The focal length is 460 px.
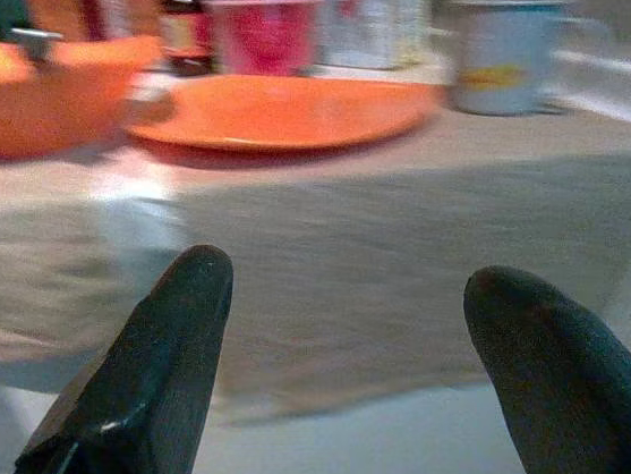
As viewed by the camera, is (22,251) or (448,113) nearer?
(22,251)

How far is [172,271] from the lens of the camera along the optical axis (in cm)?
8.8

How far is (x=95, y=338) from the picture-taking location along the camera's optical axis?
29.2 cm

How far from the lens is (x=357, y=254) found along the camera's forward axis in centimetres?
29.7

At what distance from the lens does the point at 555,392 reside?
0.068 metres

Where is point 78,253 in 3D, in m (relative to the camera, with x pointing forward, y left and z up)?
(0.262, 0.134, -0.009)

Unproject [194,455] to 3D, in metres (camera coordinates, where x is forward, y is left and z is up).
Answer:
(0.079, 0.021, -0.038)

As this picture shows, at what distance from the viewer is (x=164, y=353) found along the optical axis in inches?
2.54

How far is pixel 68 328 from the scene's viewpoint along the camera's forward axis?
0.925ft

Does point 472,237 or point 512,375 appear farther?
point 472,237

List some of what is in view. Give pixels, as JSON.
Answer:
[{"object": "plate", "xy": [281, 109]}]

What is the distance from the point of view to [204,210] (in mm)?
265

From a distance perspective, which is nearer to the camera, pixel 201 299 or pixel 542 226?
pixel 201 299

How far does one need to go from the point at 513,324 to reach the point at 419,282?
0.793 feet

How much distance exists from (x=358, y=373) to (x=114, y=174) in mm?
232

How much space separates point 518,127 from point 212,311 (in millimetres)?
291

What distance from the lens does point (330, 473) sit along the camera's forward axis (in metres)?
0.445

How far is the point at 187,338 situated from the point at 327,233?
21.8cm
